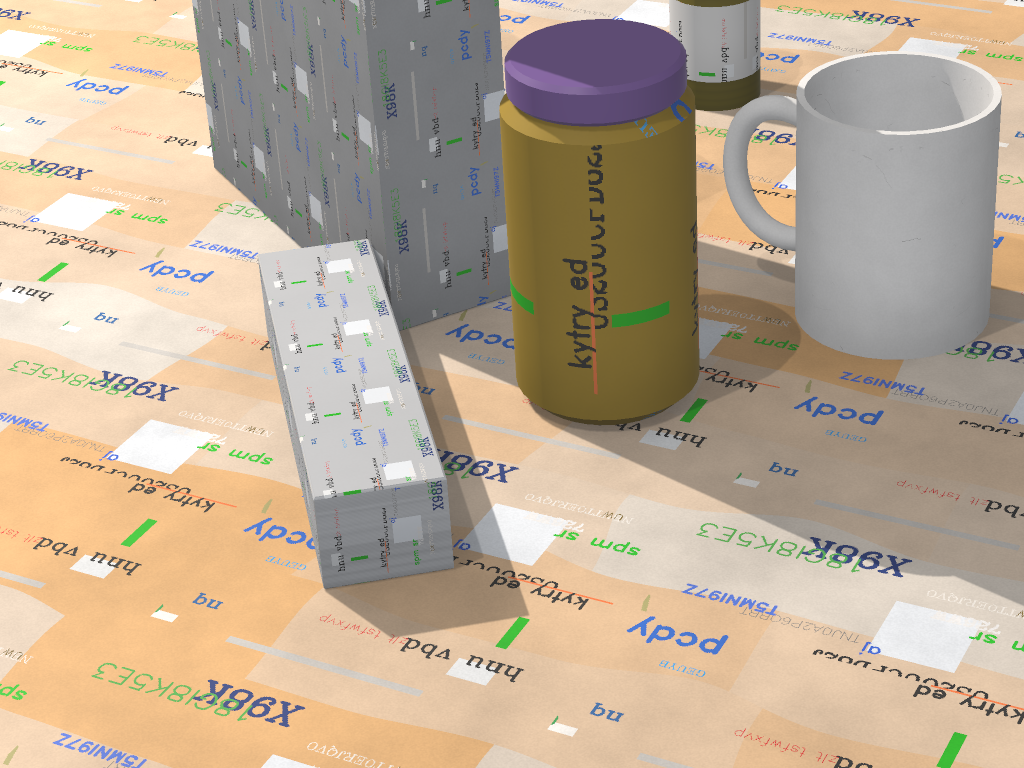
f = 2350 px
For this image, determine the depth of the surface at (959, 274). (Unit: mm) 910 mm
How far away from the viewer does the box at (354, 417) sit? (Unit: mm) 836 mm
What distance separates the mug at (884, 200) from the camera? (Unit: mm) 888 mm
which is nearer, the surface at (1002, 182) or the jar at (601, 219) the jar at (601, 219)
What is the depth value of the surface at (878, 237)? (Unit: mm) 897 mm
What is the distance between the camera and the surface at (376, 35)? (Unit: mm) 897 mm
